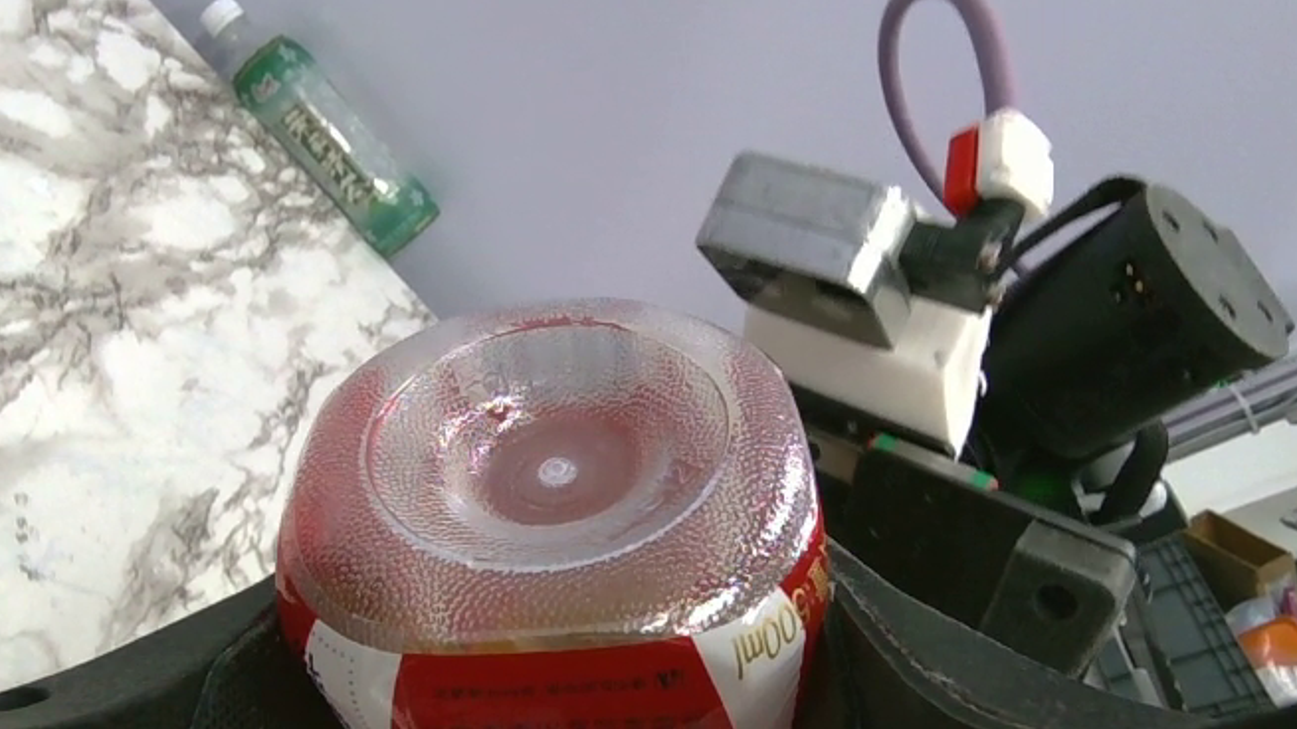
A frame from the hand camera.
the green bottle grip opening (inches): 2.4
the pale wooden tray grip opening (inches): Pale wooden tray not found.
